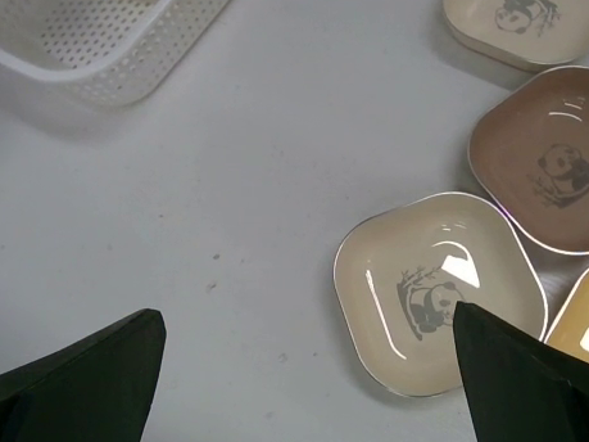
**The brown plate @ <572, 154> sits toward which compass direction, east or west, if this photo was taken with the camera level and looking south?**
west

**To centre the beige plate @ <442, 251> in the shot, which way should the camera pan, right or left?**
right

